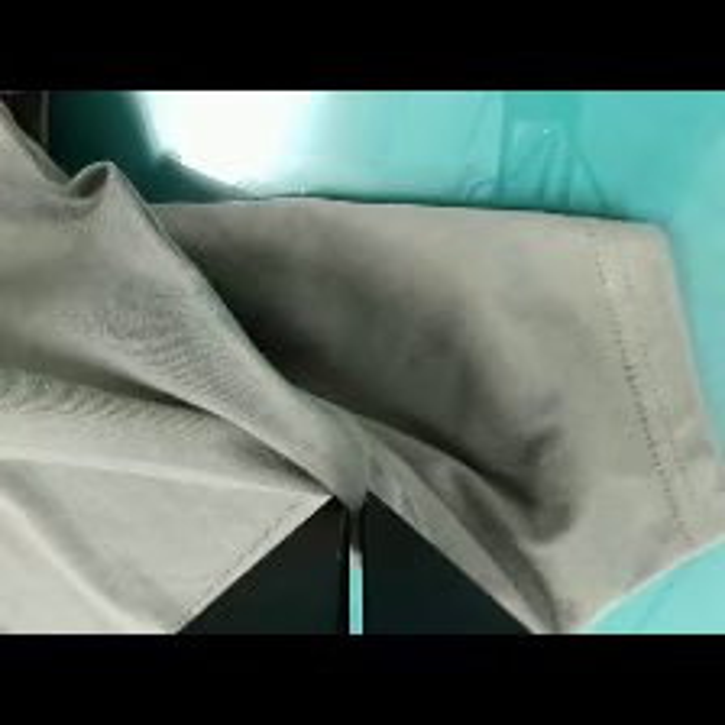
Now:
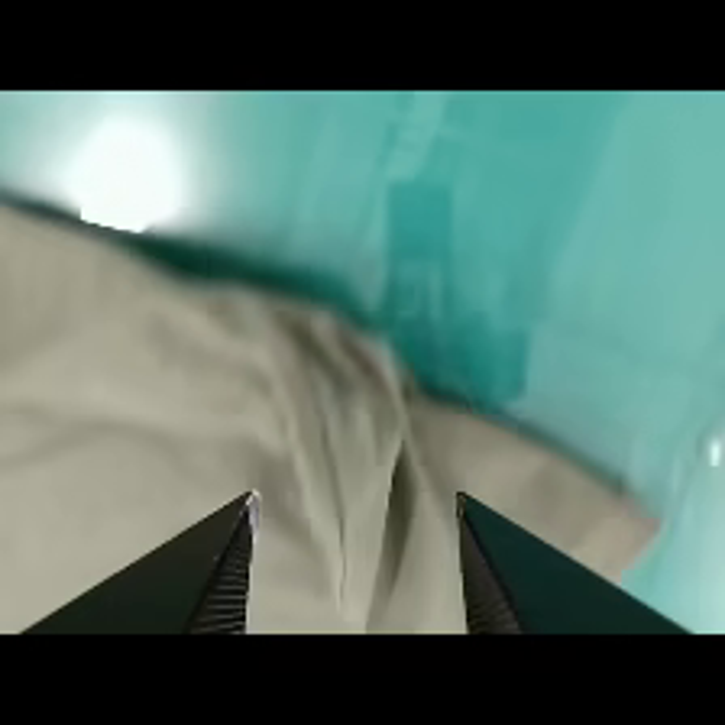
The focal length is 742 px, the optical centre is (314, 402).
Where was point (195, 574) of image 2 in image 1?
on the gripper
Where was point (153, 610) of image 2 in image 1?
on the gripper
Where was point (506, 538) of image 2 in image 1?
on the gripper
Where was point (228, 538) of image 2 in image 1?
on the gripper
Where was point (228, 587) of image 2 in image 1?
on the gripper
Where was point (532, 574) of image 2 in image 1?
on the gripper
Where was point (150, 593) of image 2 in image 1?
on the gripper
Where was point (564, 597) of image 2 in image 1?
on the gripper
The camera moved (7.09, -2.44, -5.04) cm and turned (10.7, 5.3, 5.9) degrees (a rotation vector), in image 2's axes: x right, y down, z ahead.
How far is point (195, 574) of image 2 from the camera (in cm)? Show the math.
In image 1: it moves with the camera, so can't triangulate
Depth by eye ≈ 12.4 cm
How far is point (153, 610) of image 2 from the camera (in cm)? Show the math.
In image 1: it moves with the camera, so can't triangulate
Depth by eye ≈ 11.0 cm
